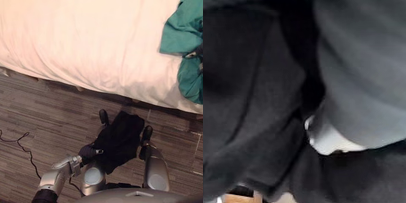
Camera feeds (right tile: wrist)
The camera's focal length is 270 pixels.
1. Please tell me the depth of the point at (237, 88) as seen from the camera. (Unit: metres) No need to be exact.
0.08 metres
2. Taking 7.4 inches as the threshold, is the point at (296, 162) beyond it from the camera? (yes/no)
No
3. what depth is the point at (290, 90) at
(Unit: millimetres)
85 millimetres
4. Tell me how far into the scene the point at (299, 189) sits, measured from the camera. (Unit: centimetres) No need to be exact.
13 centimetres
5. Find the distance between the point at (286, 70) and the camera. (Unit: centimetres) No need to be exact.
8 centimetres
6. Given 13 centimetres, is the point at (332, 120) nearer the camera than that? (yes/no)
Yes
